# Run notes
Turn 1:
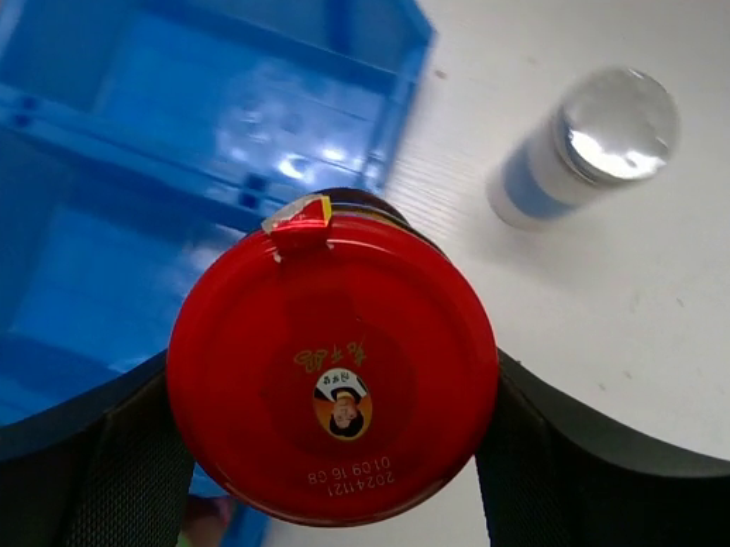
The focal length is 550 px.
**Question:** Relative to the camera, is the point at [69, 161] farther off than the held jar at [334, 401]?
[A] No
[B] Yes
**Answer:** [B] Yes

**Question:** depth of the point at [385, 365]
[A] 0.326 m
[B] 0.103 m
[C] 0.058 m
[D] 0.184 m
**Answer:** [B] 0.103 m

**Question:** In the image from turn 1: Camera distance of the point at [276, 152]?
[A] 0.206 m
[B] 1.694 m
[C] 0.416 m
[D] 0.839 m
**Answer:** [C] 0.416 m

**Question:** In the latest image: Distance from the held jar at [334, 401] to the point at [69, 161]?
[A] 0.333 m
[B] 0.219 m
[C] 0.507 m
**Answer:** [A] 0.333 m

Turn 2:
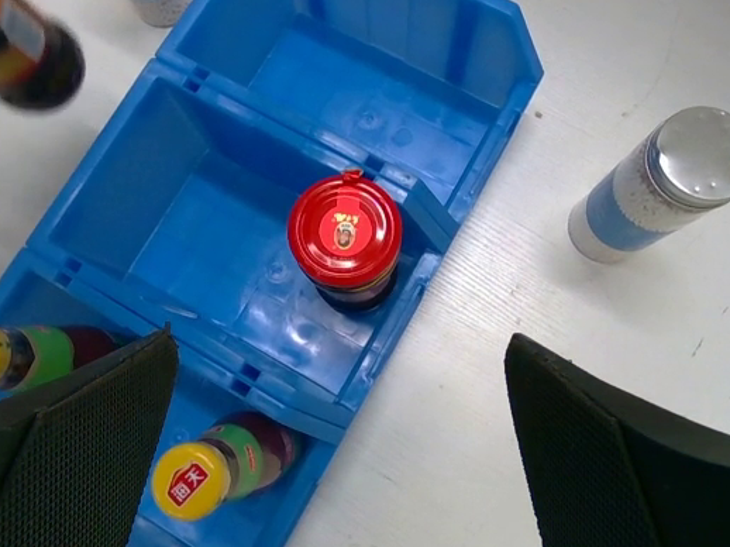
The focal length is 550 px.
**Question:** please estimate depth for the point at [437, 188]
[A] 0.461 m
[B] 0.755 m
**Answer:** [A] 0.461 m

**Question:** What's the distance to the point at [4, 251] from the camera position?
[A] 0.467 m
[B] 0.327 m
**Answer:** [A] 0.467 m

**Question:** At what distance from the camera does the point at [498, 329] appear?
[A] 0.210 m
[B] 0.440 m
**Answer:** [B] 0.440 m

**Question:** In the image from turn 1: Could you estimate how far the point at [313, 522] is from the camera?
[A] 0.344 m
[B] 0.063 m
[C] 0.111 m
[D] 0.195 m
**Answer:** [C] 0.111 m

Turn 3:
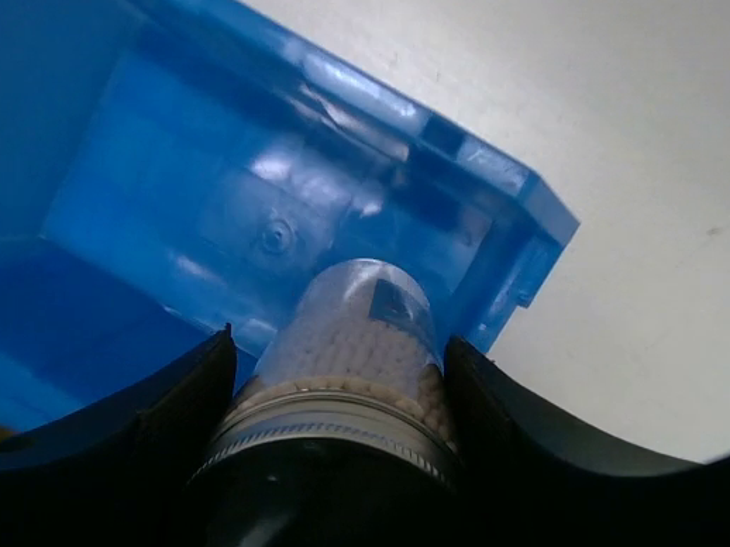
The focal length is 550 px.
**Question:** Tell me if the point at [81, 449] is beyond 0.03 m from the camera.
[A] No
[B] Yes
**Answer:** [B] Yes

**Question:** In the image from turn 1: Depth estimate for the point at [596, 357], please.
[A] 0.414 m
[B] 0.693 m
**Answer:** [A] 0.414 m

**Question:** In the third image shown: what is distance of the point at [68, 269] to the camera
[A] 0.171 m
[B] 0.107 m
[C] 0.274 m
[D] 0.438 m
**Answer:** [C] 0.274 m

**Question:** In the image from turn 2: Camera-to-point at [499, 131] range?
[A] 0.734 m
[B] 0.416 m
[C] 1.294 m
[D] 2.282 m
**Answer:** [B] 0.416 m

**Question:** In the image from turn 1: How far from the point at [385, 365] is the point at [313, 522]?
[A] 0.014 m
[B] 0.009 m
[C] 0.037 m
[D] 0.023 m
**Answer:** [C] 0.037 m

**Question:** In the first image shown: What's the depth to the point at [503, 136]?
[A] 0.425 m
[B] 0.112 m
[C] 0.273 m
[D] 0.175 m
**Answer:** [A] 0.425 m

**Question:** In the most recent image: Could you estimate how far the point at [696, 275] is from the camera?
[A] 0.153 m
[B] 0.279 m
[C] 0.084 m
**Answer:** [B] 0.279 m

